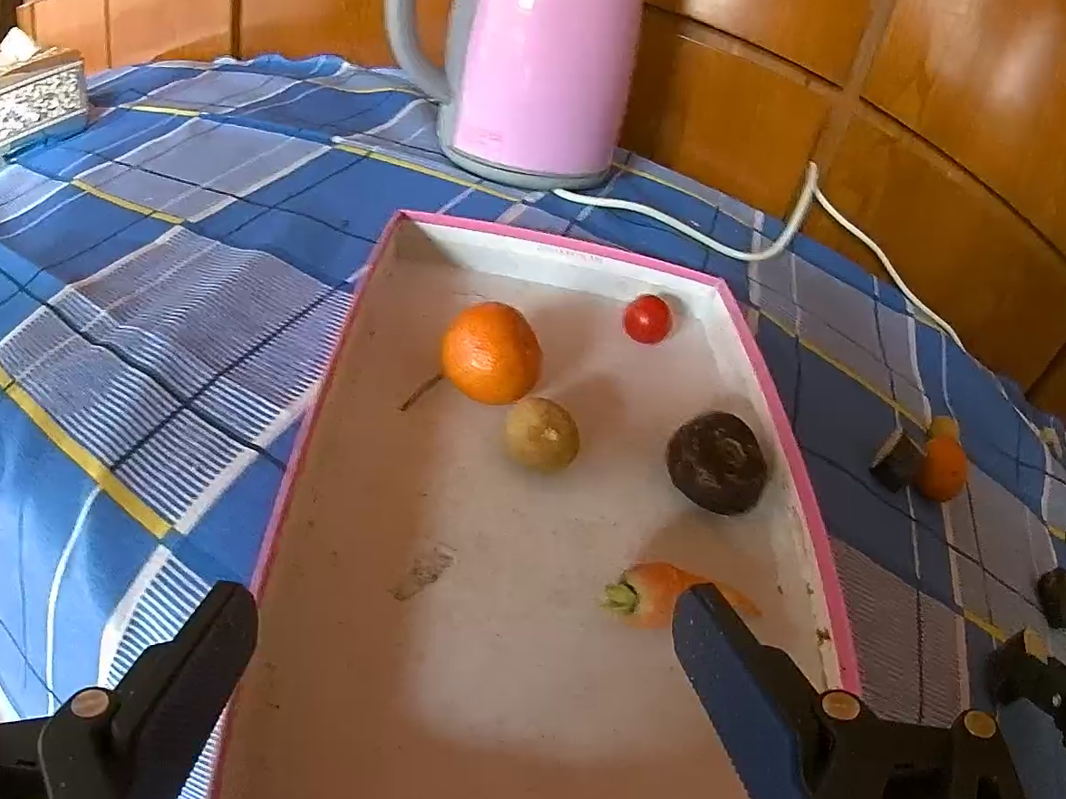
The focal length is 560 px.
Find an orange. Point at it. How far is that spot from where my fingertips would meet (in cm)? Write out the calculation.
Where the fingertips would meet: pixel (462, 573), depth ~ 13.1 cm
Orange: pixel (490, 347), depth ~ 20.6 cm
Ahead = object depth - fingertip depth = 20.6 - 13.1 = 7.5 cm
Right of the fingertips ~ 1.0 cm
Down from the fingertips ~ -6.5 cm
Straight-line distance = sqrt(ahead**2 + right**2 + down**2) = sqrt(7.5**2 + 1.0**2 + (-6.5)**2) = 10.0 cm
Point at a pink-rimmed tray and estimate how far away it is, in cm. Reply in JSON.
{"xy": [455, 760], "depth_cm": 13.9}
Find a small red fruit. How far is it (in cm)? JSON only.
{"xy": [646, 314], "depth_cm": 26.3}
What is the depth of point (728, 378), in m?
0.262
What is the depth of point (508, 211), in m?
0.356
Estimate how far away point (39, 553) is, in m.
0.170
